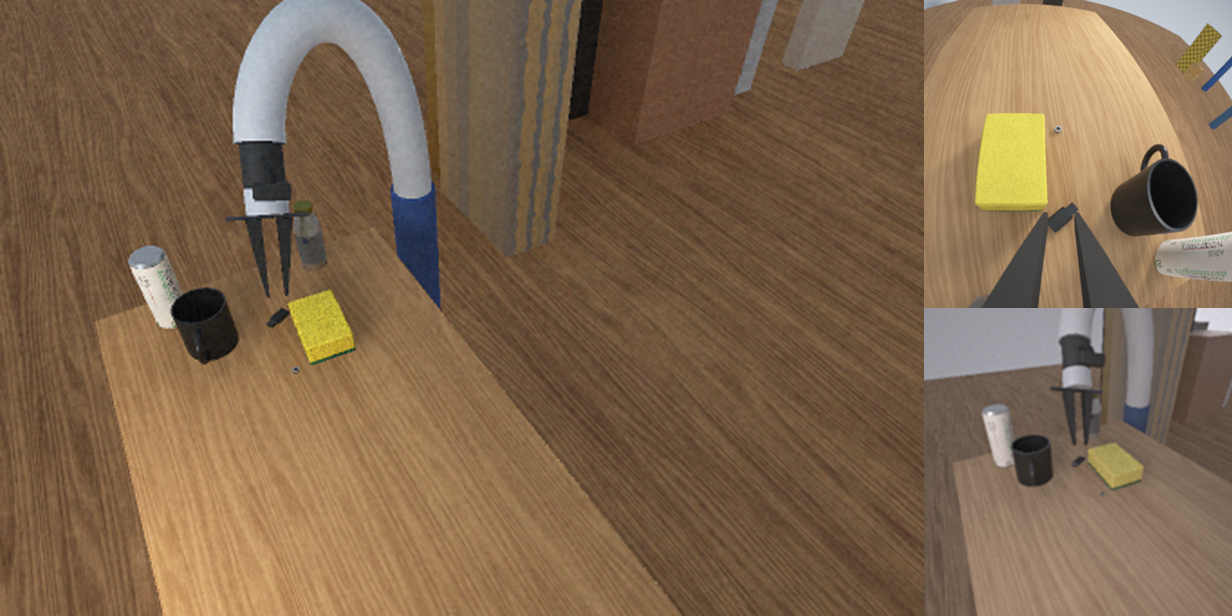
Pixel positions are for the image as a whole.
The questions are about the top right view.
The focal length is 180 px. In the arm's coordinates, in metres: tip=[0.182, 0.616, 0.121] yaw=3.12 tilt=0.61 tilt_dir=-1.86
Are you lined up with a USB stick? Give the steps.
USB stick: at (1062, 217)
Where the gripper would land if lowered vertically: (1055, 222)
Offset right in the image ≈ 0.007 m
Offset up in the image ≈ 0.005 m
Image right, in the arm's axes = (cos(yaw), sin(yaw)) = (cos(3.12), sin(3.12)) = (-1.000, 0.022)
Image up, in the arm's axes = (-sin(yaw), cos(yaw)) = (-0.022, -1.000)
Move = offset right × image right + offset up × image up = 0.007 × (-1.000, 0.022) + 0.005 × (-0.022, -1.000) = (-0.007, -0.005) m
Goal = tip + move = (0.182, 0.616) + (-0.007, -0.005) = (0.175, 0.611) m
Length of the move = √((-0.007)² + (-0.005)²) = 0.009 m
Lined up (within 0.02 m)? 0.009 < 0.02, so yes
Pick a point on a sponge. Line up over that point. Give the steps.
Sponge: at (1011, 163)
Where the gripper would land if lowered vertically: (1055, 222)
Offset right in the image ≈ -0.051 m
Offset up in the image ≈ 0.054 m
Image right, in the arm's axes = (cos(yaw), sin(yaw)) = (cos(3.12), sin(3.12)) = (-1.000, 0.022)
Image up, in the arm's axes = (-sin(yaw), cos(yaw)) = (-0.022, -1.000)
Move = offset right × image right + offset up × image up = -0.051 × (-1.000, 0.022) + 0.054 × (-0.022, -1.000) = (0.050, -0.055) m
Goal = tip + move = (0.182, 0.616) + (0.050, -0.055) = (0.232, 0.561) m
Length of the move = √(0.050² + (-0.055)²) = 0.074 m
Lined up before the move (within 0.02 m)? 0.074 ≥ 0.02, so no
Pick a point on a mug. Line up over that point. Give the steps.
Mug: at (1165, 197)
Where the gripper would land if lowered vertically: (1055, 222)
Offset right in the image ≈ 0.147 m
Offset up in the image ≈ 0.028 m
Image right, in the arm's axes = (cos(yaw), sin(yaw)) = (cos(3.12), sin(3.12)) = (-1.000, 0.022)
Image up, in the arm's axes = (-sin(yaw), cos(yaw)) = (-0.022, -1.000)
Move = offset right × image right + offset up × image up = 0.147 × (-1.000, 0.022) + 0.028 × (-0.022, -1.000) = (-0.148, -0.025) m
Goal = tip + move = (0.182, 0.616) + (-0.148, -0.025) = (0.034, 0.591) m
Length of the move = √((-0.148)² + (-0.025)²) = 0.150 m
Lined up before the move (within 0.02 m)? 0.150 ≥ 0.02, so no
